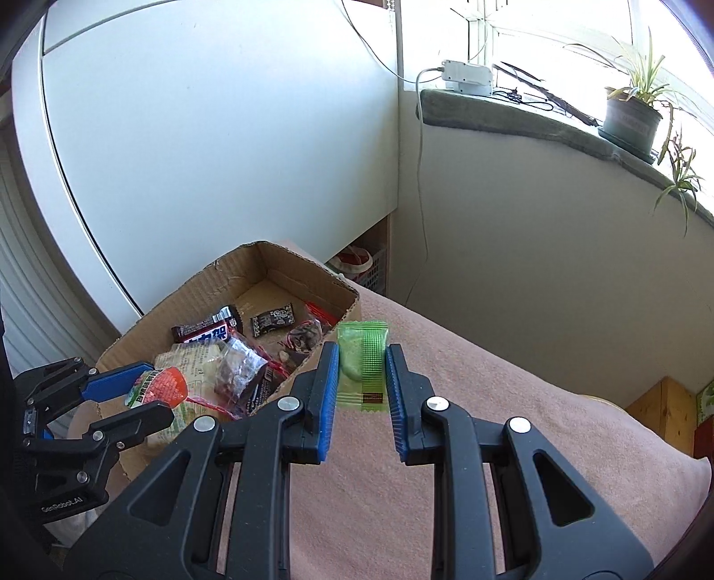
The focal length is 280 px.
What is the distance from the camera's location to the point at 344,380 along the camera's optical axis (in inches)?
4.40

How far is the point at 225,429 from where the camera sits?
6.7 centimetres

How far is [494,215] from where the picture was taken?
0.529 m

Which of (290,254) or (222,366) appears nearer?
(222,366)

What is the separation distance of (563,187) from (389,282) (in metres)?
0.605

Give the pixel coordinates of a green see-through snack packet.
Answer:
[363, 362]

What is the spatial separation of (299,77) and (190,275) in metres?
0.327

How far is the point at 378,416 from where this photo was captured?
21.5 centimetres

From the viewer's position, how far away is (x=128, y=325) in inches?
10.13

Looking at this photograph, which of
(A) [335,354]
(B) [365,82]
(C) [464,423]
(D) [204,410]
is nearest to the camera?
(C) [464,423]

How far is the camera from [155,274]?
0.281 metres

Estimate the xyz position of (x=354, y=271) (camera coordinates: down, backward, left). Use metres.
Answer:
(-0.027, -0.725, 0.011)

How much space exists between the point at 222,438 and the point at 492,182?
59.2cm

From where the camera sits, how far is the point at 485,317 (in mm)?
688

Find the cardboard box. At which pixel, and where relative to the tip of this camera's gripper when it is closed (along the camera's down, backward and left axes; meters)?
[268,268], offset (-0.054, -0.207, 0.115)

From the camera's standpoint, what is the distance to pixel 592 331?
1.569ft

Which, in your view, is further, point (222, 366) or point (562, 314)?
point (562, 314)

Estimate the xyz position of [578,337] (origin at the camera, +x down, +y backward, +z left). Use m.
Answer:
(0.140, -0.512, -0.548)

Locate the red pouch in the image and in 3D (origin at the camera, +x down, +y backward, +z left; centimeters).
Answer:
(161, 386), at (5.9, -11.8, 11.2)

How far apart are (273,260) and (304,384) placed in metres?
0.246
